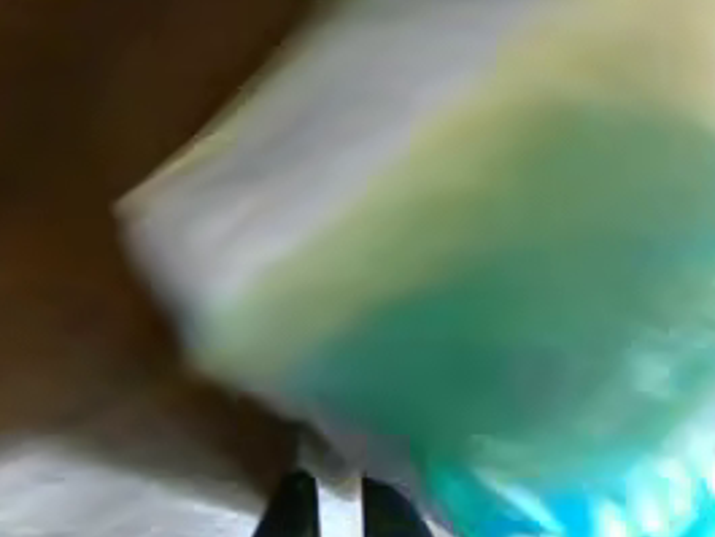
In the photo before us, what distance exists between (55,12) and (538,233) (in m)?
0.042

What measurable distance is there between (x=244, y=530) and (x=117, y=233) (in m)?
0.040

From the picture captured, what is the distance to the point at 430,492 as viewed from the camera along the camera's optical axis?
0.065m

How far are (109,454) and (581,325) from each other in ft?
0.172

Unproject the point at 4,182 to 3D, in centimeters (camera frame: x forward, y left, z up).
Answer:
(7.4, 3.0, 0.7)

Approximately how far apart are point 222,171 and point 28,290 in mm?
28

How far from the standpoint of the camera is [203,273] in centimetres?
6.2

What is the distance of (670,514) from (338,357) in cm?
2.7

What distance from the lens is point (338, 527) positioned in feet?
0.267

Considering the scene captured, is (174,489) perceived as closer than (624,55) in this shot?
No

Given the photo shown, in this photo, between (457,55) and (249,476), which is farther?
(249,476)

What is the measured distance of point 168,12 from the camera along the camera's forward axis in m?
0.071

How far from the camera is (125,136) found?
0.246 feet

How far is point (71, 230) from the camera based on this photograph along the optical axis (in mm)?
77

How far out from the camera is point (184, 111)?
0.076 metres

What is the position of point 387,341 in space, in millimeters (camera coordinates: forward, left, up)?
(61, -2, -5)

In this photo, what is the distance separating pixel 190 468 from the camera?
94 millimetres

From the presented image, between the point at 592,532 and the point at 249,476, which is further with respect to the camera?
the point at 249,476

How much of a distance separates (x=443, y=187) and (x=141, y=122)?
3.0 cm

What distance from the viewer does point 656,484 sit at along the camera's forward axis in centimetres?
6.5

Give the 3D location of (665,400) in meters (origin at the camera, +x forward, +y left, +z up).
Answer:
(0.063, -0.022, -0.009)
